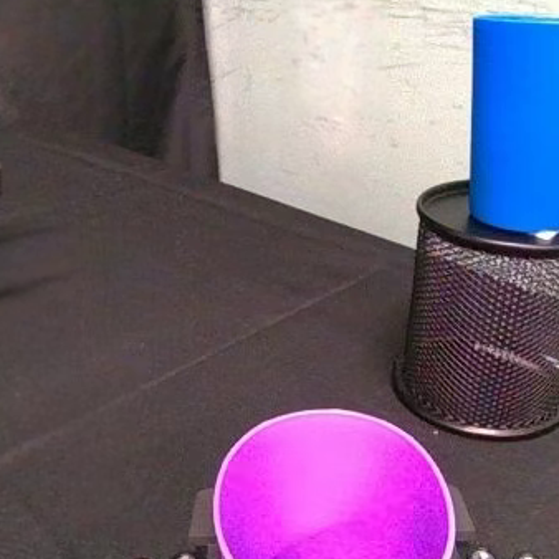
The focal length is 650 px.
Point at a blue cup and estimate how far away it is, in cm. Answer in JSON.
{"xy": [548, 71], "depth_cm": 23.8}
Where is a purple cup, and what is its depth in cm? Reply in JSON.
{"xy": [334, 508], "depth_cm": 17.1}
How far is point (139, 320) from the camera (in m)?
0.400
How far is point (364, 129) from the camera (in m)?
0.854
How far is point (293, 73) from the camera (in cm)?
91.5
